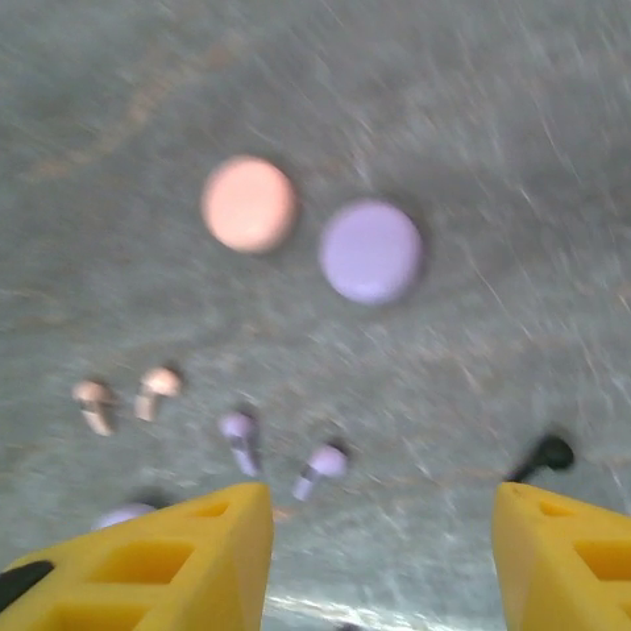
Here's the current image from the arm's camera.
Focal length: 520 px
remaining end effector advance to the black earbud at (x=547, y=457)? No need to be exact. 10 cm
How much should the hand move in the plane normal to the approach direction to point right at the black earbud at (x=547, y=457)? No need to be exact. right 7 cm / down 8 cm
